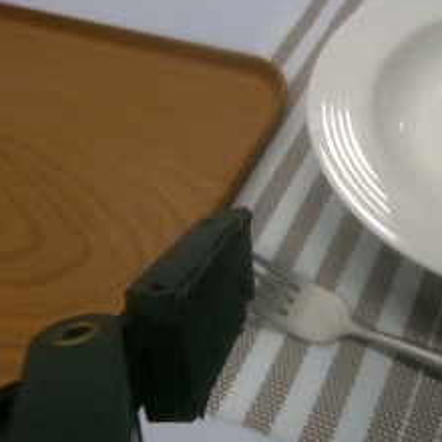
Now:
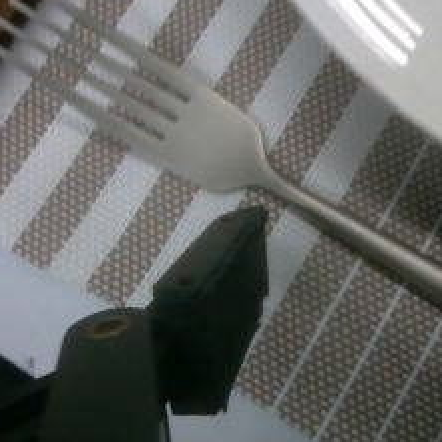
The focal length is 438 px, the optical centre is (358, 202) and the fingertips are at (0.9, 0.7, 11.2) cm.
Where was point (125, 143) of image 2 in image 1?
[260, 322]
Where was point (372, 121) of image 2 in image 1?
[412, 282]
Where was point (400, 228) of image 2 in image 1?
out of view
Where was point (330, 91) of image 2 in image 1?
[382, 273]
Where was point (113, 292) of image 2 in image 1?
[262, 421]
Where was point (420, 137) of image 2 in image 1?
out of view
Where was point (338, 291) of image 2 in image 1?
[411, 396]
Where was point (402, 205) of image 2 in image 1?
[440, 334]
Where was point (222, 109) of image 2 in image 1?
[320, 293]
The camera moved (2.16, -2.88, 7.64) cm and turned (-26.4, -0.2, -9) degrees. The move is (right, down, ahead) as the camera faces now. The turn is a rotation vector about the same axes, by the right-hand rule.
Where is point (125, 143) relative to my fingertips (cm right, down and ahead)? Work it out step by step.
In image 1: (260, 322)
Lens distortion: small
Corrected for the turn = (260, 322) rotated by (26.4, 0.2, 9) degrees = (261, 100)
Parallax in x = 261 − 125 = 136 px
Pixels from centre = 261 − 358 = -97 px
Depth = (focal length × move right − pixels from centre × move ahead) ÷ parallax = (438 × 2.16 − (-97) × 7.64) ÷ 136 = (946.08 − (-741.08)) ÷ 136 = 1687.16 ÷ 136 = 12.4 cm
Right of the camera = (x − centre x) × depth ÷ focal length = (125 − 358) × 12.4 ÷ 438 = -6.6 cm
Down from the camera = (y − centre y) × depth ÷ focal length = (143 − 202) × 12.4 ÷ 438 = -1.7 cm
From the fingertips = (right, down, depth) − fingertips = (-6.6, -1.7, 12.4) − (0.9, 0.7, 11.2) = (-7.5, -2.4, 1.2) cm
Would closing now pinch that exact spot? no
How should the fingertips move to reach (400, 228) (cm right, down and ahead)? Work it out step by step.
In image 1: out of view, so can't triangulate
Estimated depth ≈ 11.8 cm
Right of the camera = (x − centre x) × depth ÷ focal length = (400 − 358) × 11.8 ÷ 438 = 1.1 cm
Down from the camera = (y − centre y) × depth ÷ focal length = (228 − 202) × 11.8 ÷ 438 = 0.7 cm
From the fingertips = (right, down, depth) − fingertips = (1.1, 0.7, 11.8) − (0.9, 0.7, 11.2) = (0.2, 0.0, 0.6) cm
Would closing now pinch that exact spot? maybe
